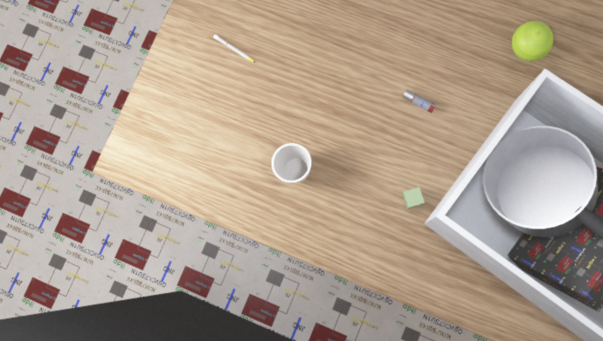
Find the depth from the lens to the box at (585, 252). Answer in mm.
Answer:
About 842 mm
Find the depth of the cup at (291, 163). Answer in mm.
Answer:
About 1049 mm
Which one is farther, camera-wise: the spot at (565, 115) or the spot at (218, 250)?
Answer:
The spot at (218, 250)
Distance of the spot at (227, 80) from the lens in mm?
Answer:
About 1097 mm
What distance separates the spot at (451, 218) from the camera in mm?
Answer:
About 996 mm
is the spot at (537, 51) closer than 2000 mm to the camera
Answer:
Yep
